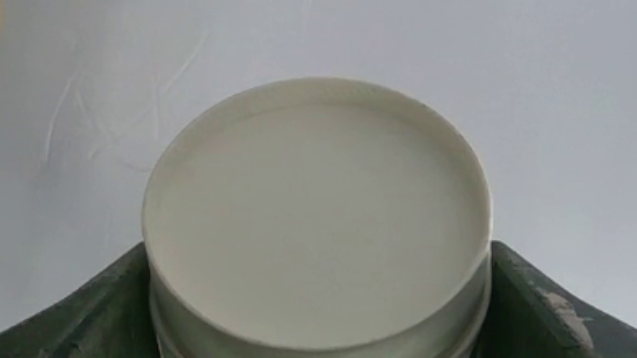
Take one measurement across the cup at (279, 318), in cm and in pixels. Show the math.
Real span ≈ 5.8 cm
Opposite edges: (152, 318), (482, 318)
Apparent span = 482 - 152 = 330 px
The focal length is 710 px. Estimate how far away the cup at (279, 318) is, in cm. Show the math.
Depth = focal length × real span / apparent span = 710 × 5.8 / 330 = 12.5 cm
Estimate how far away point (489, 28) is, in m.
0.827
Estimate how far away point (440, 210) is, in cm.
12.3
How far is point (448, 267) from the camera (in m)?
0.116
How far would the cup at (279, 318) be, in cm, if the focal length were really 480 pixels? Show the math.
Depth = focal length × real span / apparent span = 480 × 5.8 / 330 = 8.4 cm
